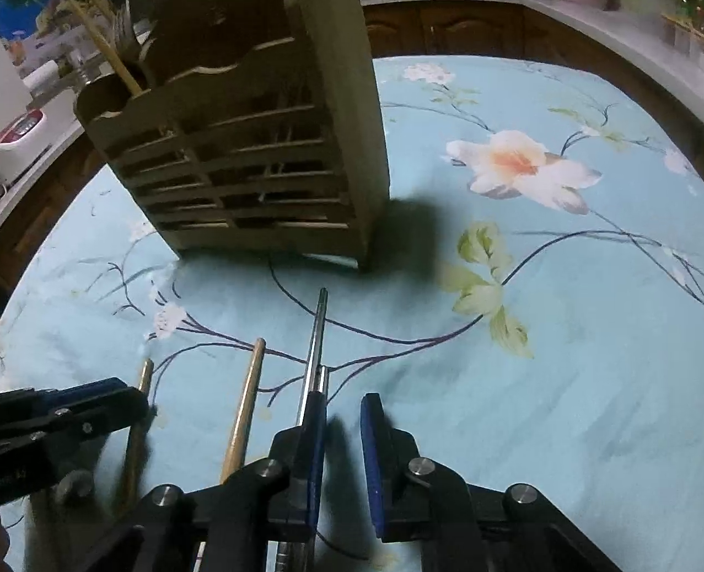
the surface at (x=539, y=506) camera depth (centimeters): 6
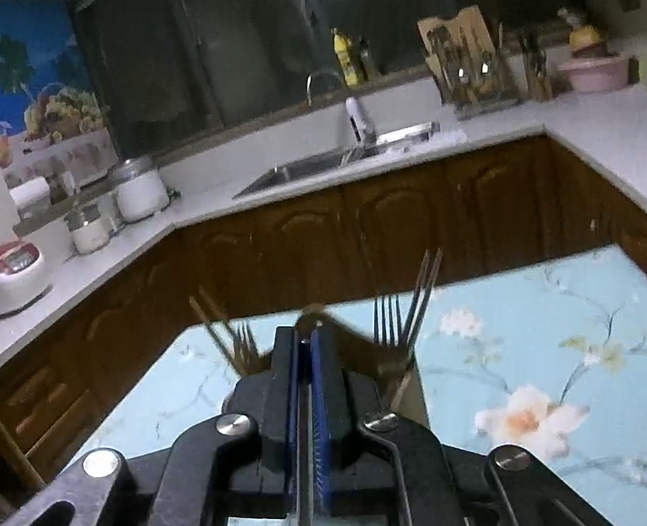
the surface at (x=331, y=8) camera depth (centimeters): 180
